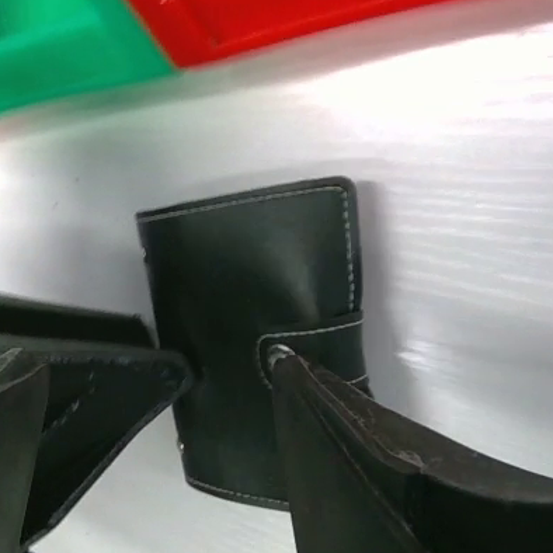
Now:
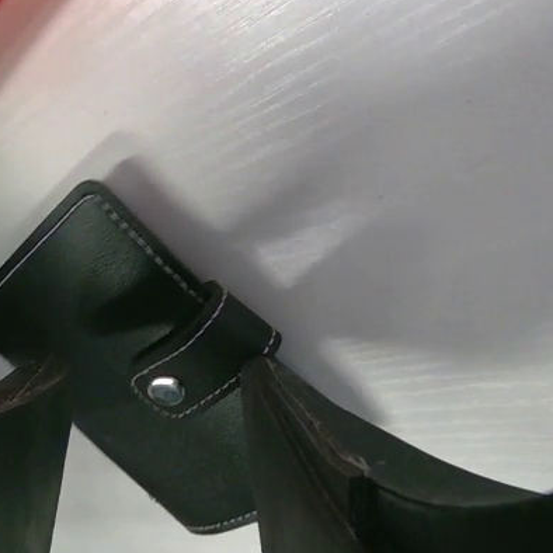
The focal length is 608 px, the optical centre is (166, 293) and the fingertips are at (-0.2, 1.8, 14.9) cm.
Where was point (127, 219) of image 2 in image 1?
[351, 222]
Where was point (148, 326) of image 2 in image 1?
[300, 300]
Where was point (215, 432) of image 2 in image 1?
[274, 415]
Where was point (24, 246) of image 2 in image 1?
[245, 193]
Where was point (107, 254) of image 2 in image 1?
[306, 239]
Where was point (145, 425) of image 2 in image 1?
[237, 380]
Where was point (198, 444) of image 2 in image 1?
[267, 417]
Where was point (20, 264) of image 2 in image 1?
[227, 205]
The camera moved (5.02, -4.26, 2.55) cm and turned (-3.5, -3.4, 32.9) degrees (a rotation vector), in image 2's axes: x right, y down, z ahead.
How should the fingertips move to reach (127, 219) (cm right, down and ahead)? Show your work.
Same point in image 1: (351, 222)
Lens distortion: small
Without the rotation = (351, 222) rotated by (3.5, 3.4, -32.9) degrees = (311, 82)
Disparity in x = 311 - 127 = 184 px
Pixels from centre = 311 - 166 = 145 px
Depth = (focal length * move right - pixels from centre * move ahead) / disparity = (608 * 5.02 - 145 * 2.55) / 184 = (3052.16 - 369.75) / 184 = 2682.41 / 184 = 14.6 cm
Right of the camera = (x - centre x) * depth / focal length = (127 - 166) * 14.6 / 608 = -0.9 cm
Down from the camera = (y - centre y) * depth / focal length = (219 - 293) * 14.6 / 608 = -1.8 cm
Offset = (right, down, depth) - fingertips = (-0.9, -1.8, 14.6) - (-0.2, 1.8, 14.9) = (-0.7, -3.6, -0.3) cm
Would closing now pinch that exact spot? no
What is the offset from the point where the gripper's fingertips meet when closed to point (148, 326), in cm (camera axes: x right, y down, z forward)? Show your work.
Same point in image 1: (300, 300)
Lens distortion: small
Without the rotation = (300, 300) rotated by (3.5, 3.4, -32.9) degrees = (309, 179)
Disparity in x = 309 - 148 = 161 px
Pixels from centre = 309 - 166 = 143 px
Depth = (focal length * move right - pixels from centre * move ahead) / disparity = (608 * 5.02 - 143 * 2.55) / 161 = (3052.16 - 364.65) / 161 = 2687.51 / 161 = 16.7 cm
Right of the camera = (x - centre x) * depth / focal length = (148 - 166) * 16.7 / 608 = -0.5 cm
Down from the camera = (y - centre y) * depth / focal length = (326 - 293) * 16.7 / 608 = 0.9 cm
Offset = (right, down, depth) - fingertips = (-0.5, 0.9, 16.7) - (-0.2, 1.8, 14.9) = (-0.3, -0.9, 1.8) cm
Would closing now pinch that exact spot? no
